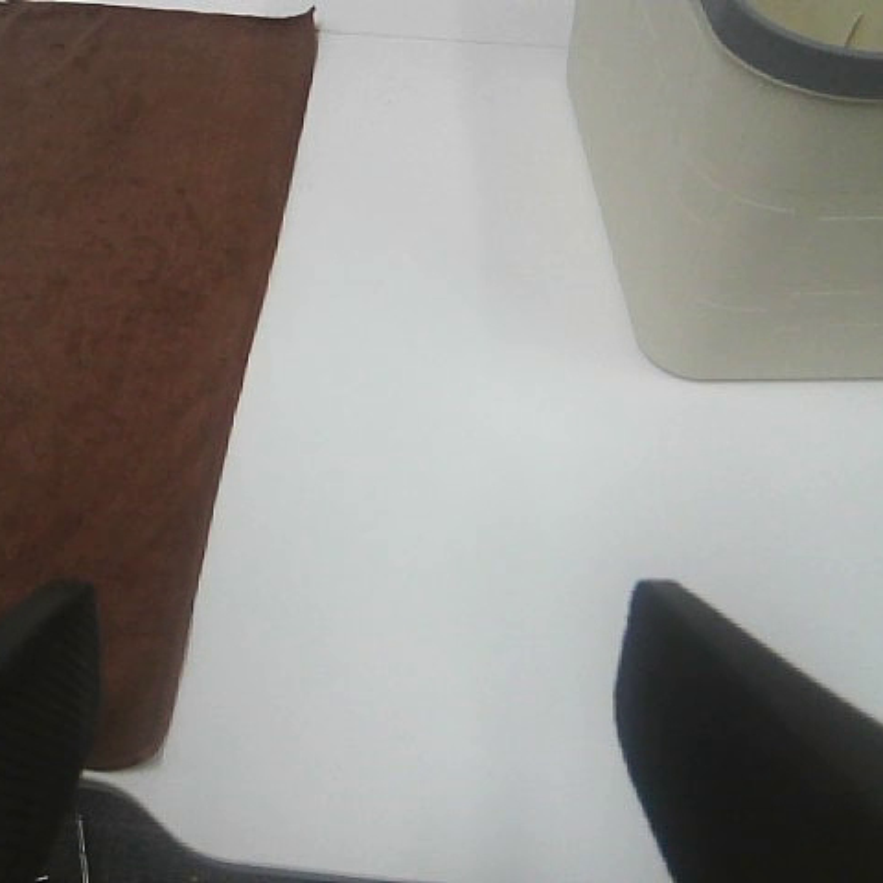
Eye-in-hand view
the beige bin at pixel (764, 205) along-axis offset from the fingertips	12 in.
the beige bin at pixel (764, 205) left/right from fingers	Right: 7 in.
